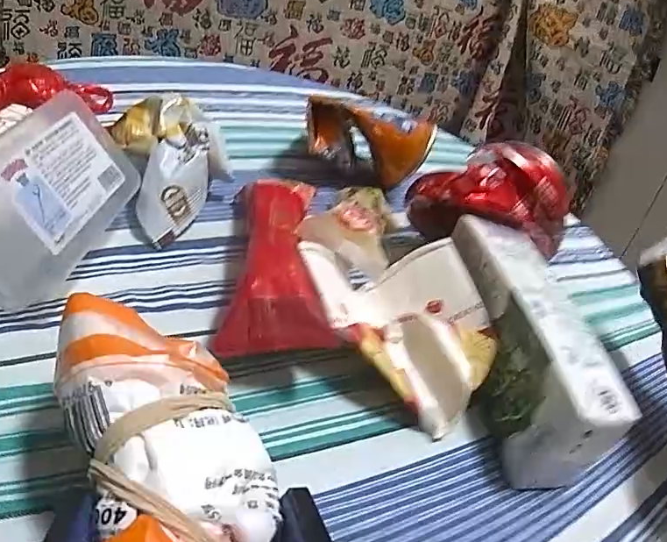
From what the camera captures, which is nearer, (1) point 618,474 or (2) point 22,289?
(2) point 22,289

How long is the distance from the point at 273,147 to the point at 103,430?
279 millimetres

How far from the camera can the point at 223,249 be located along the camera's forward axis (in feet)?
0.817

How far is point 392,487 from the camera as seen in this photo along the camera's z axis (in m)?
0.174

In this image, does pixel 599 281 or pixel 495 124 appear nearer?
pixel 599 281

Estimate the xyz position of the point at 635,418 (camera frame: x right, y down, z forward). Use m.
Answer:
(0.118, 0.048, 0.176)

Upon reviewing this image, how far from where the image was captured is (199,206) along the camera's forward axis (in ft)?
0.839

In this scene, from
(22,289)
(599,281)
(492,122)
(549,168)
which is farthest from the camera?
(492,122)

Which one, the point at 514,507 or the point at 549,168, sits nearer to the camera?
the point at 514,507

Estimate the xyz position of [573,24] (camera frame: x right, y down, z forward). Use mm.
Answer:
(472, -460, 861)

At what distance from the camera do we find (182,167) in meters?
0.243

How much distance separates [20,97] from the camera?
0.899 feet

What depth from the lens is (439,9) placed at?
934 millimetres

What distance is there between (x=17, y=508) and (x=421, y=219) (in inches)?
8.51

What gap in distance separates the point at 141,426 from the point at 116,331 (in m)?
0.028

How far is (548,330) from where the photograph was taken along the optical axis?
0.636ft

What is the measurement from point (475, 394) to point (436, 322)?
0.117 feet

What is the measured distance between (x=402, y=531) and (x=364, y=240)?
0.386 feet

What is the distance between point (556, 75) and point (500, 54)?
0.420ft

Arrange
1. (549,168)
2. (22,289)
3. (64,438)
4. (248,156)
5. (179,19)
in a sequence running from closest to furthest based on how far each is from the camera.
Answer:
(64,438)
(22,289)
(549,168)
(248,156)
(179,19)

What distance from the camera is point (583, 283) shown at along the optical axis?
1.173 ft

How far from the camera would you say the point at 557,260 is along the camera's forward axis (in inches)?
14.55

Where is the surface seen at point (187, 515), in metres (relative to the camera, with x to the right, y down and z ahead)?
(-0.026, 0.046, 0.092)
